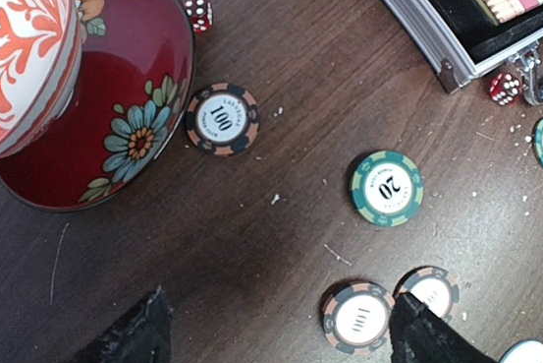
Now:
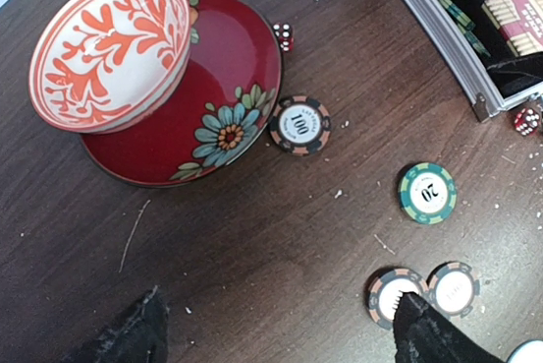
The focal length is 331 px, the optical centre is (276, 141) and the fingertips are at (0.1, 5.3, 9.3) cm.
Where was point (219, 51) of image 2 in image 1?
[127, 41]
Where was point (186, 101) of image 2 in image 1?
[93, 105]
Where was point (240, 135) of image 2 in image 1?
[150, 140]
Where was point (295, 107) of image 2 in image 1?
[214, 98]
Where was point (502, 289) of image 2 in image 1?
[486, 291]
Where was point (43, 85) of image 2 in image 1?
out of view
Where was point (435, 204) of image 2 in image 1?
[397, 202]
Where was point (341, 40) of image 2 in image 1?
[270, 10]
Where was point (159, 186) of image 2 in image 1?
[70, 210]
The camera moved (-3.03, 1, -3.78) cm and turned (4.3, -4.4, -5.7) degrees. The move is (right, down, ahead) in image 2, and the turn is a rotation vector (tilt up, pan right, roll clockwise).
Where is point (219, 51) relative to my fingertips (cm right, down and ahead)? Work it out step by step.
In image 1: (127, 41)
Lens distortion: too large to triangulate
Depth by eye ≈ 23.5 cm
Right of the camera ≈ -4.2 cm
Down from the camera ≈ -6.6 cm
Offset = (right, down, depth) - fingertips = (-4.2, -6.6, 23.5) - (0.1, 5.3, 9.3) = (-4.3, -11.9, 14.2) cm
Would the fingertips close on that exact spot? no
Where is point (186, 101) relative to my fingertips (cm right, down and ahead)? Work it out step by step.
In image 1: (93, 105)
Lens distortion: too large to triangulate
Depth by eye ≈ 22.3 cm
Right of the camera ≈ -6.3 cm
Down from the camera ≈ -2.7 cm
Offset = (right, down, depth) - fingertips = (-6.3, -2.7, 22.3) - (0.1, 5.3, 9.3) = (-6.4, -8.0, 13.0) cm
Would the fingertips close on that exact spot? no
